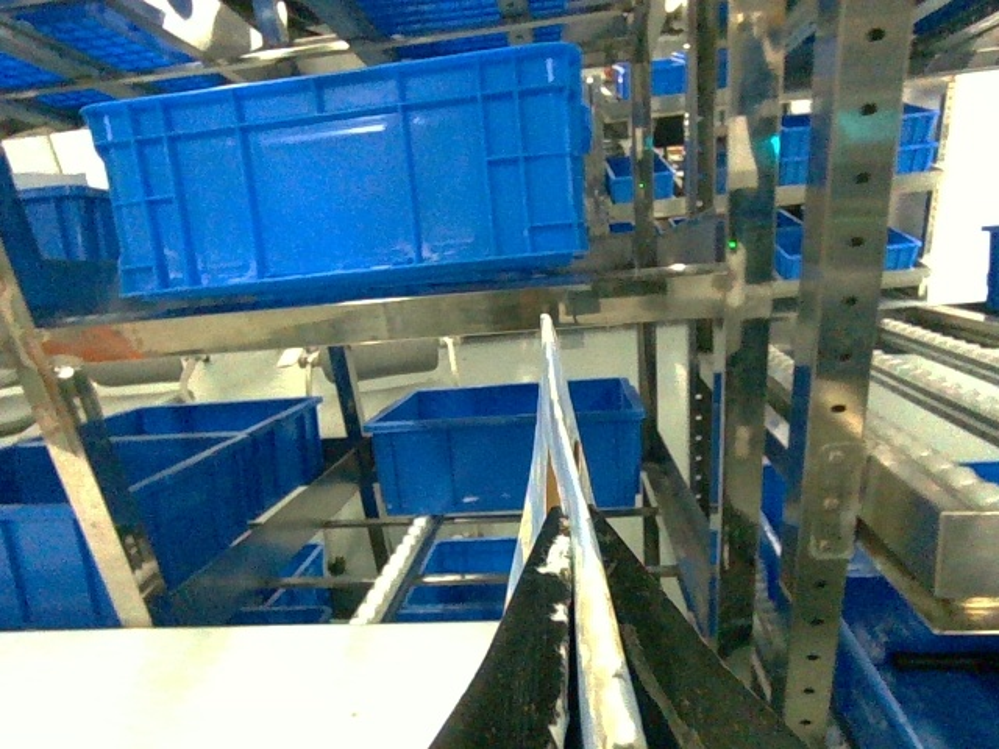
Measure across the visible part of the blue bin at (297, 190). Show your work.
True span ≈ 39.5 cm
Opposite edges: (116, 216), (584, 151)
Apparent span = √((584 − 116)² + (216 − 151)²) = 472 px
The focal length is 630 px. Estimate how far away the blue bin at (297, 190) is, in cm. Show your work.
Depth = focal length × true span ÷ apparent span = 630 × 39.5 ÷ 472 = 52.7 cm
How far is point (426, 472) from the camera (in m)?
1.033
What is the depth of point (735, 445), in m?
0.553
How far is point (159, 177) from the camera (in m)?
0.509
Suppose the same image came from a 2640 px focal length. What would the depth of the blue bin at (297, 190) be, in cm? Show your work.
Depth = focal length × true span ÷ apparent span = 2640 × 39.5 ÷ 472 = 220.9 cm
